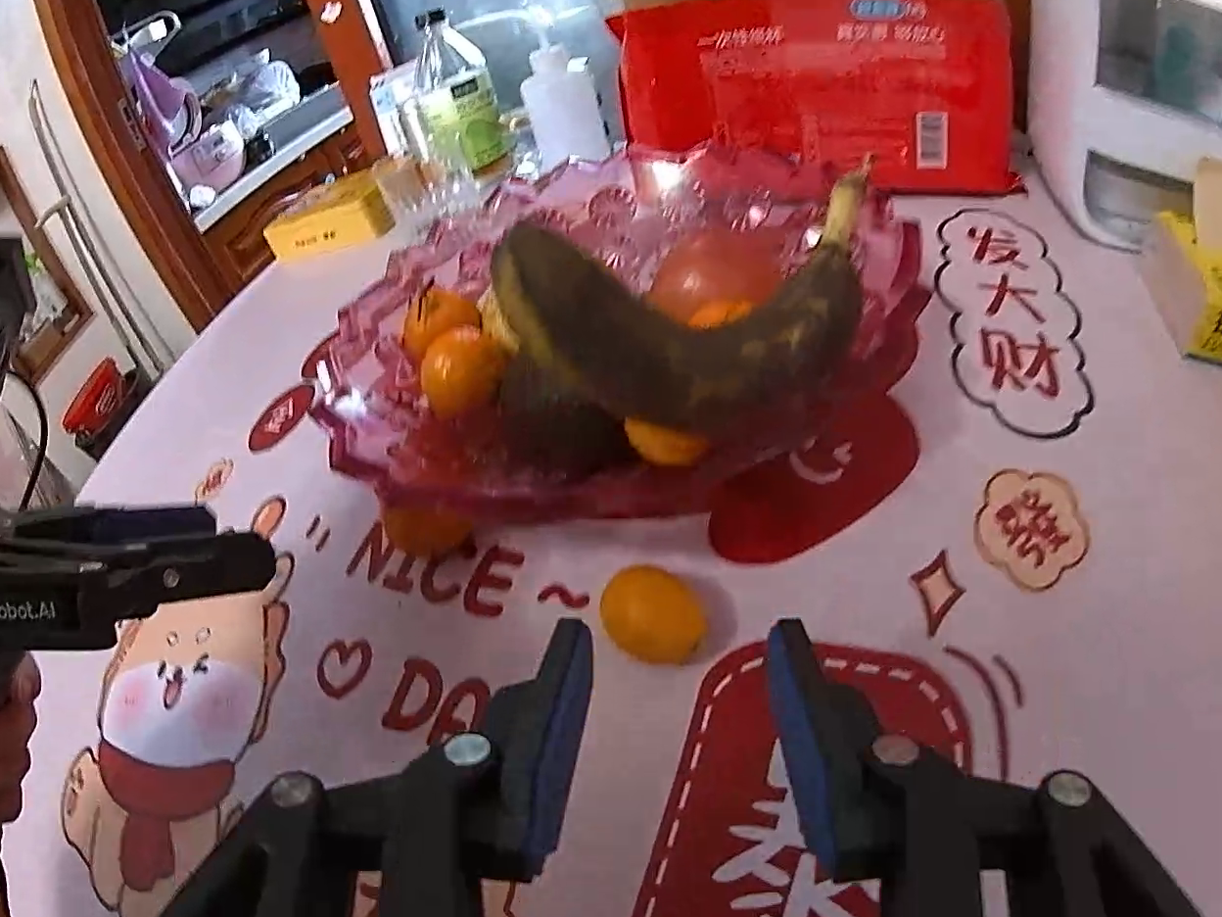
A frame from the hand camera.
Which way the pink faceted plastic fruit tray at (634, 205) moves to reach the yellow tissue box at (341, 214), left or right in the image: left.
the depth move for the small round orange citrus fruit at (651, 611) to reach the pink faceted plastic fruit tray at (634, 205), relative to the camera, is farther
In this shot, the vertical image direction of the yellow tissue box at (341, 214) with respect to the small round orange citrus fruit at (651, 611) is up.
